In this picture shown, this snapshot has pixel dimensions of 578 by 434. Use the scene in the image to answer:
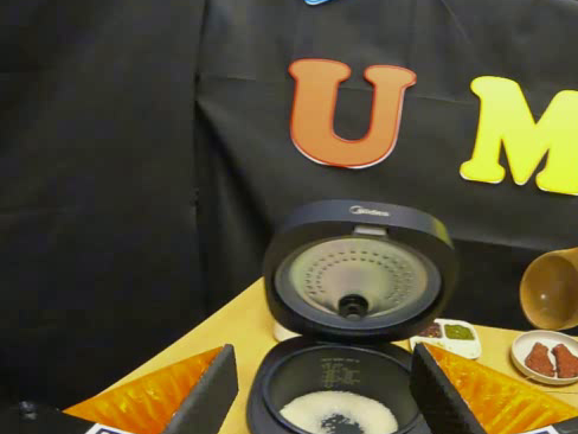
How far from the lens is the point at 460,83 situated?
775 mm

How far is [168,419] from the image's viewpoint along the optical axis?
0.093 metres

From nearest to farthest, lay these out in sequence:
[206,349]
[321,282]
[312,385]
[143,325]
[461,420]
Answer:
1. [461,420]
2. [321,282]
3. [312,385]
4. [206,349]
5. [143,325]

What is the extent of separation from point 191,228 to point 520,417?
1.049 m

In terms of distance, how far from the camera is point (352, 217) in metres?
0.349

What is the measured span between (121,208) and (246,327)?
44.9 centimetres

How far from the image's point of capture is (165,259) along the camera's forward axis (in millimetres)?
1016

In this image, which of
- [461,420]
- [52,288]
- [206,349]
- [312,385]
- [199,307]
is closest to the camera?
[461,420]

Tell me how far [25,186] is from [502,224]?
1093mm

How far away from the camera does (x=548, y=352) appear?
0.594 m

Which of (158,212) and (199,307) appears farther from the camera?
(199,307)

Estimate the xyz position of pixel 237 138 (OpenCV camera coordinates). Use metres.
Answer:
(-0.139, -0.233, 0.972)

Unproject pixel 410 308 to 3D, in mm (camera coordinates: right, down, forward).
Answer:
(147, 132, 440)

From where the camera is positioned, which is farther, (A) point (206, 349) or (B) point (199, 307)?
(B) point (199, 307)

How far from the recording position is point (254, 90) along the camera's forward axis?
93.3 cm

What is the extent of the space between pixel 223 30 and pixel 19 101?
57.6cm

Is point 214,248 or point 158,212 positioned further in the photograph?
point 214,248

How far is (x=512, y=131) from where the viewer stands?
75.5 centimetres

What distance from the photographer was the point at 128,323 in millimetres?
952

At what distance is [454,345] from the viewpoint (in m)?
0.666

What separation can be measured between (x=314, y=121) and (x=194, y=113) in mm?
338

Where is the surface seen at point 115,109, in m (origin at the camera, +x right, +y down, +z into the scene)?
(-0.414, -0.273, 0.787)

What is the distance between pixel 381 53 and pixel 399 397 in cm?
82.9
